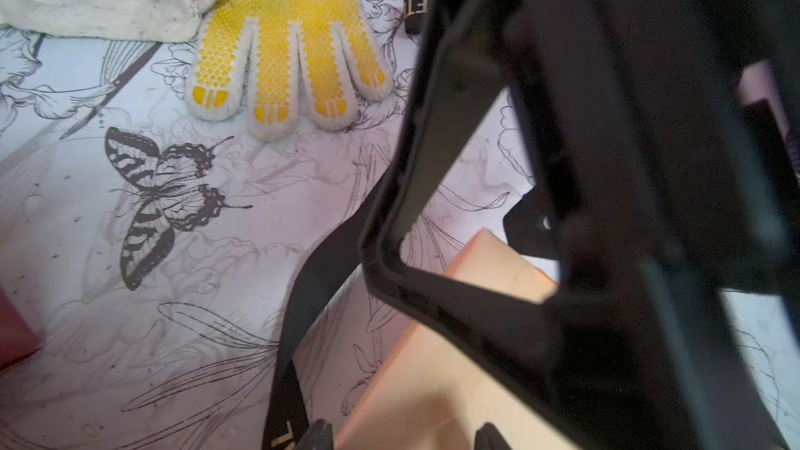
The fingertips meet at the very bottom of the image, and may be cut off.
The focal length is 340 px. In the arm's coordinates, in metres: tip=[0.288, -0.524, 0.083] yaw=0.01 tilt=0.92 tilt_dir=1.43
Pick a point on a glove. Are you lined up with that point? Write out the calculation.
Glove: pixel (286, 15)
Where the gripper would land, going straight down: (406, 440)
Offset right in the image ~ -0.073 m
Offset up in the image ~ 0.237 m
Image right, in the arm's axes = (cos(yaw), sin(yaw)) = (cos(0.01), sin(0.01)) = (1.000, 0.010)
Image up, in the arm's axes = (-sin(yaw), cos(yaw)) = (-0.010, 1.000)
Move = offset right * image right + offset up * image up = -0.073 * (1.000, 0.010) + 0.237 * (-0.010, 1.000) = (-0.075, 0.236) m
Target = tip + move = (0.288, -0.524) + (-0.075, 0.236) = (0.213, -0.288) m
Distance to move = sqrt((-0.075)**2 + 0.236**2) = 0.248 m
Lined up (within 0.02 m)? 0.248 >= 0.02, so no
